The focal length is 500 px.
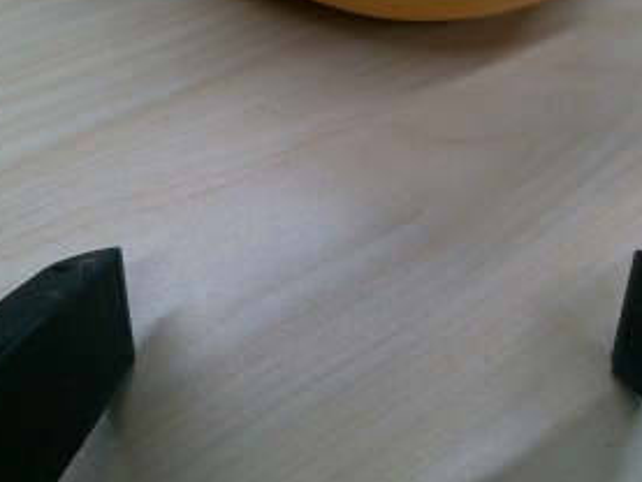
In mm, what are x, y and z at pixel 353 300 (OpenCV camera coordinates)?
(7, 12, 102)

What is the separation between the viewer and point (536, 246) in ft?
0.349

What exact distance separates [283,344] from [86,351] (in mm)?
37

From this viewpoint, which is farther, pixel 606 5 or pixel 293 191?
pixel 606 5

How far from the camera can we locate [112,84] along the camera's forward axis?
12.9 cm

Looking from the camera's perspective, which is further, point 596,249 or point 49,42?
point 49,42

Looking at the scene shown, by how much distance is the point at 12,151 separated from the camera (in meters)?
0.120

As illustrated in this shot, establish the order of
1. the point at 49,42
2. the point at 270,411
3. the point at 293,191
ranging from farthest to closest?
the point at 49,42, the point at 293,191, the point at 270,411

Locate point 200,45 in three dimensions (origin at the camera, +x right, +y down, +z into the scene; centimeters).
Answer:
(-3.2, -5.2, 13.4)

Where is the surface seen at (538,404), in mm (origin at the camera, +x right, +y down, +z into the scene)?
(40, 30, 92)

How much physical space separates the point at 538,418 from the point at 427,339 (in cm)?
2.4

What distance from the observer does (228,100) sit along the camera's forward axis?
0.413 feet

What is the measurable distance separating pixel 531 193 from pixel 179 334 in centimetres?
8.2

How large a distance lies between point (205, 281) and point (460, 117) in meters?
0.072

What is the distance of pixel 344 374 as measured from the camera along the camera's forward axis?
9.5 cm

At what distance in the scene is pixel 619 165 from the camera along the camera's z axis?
115 millimetres

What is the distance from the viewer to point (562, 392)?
9.3 cm

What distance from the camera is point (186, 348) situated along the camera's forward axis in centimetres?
9.8

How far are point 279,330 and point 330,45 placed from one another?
78 mm

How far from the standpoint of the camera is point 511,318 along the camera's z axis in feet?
0.327

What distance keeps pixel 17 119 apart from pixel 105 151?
26 mm

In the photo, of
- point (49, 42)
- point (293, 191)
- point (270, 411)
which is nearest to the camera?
point (270, 411)
